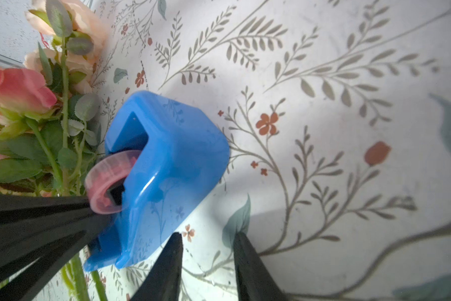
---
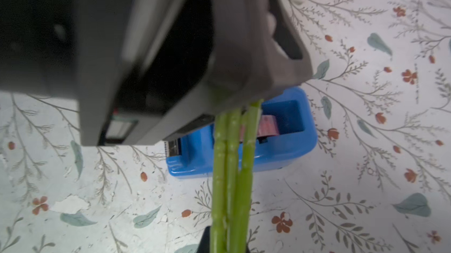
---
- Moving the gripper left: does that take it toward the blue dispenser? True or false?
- false
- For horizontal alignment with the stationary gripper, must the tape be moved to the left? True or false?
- true
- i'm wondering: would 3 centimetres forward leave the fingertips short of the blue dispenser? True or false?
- true
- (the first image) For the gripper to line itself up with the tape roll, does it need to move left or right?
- left
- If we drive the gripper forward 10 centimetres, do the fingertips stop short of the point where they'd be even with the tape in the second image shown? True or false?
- false
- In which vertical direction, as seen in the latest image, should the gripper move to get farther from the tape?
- down
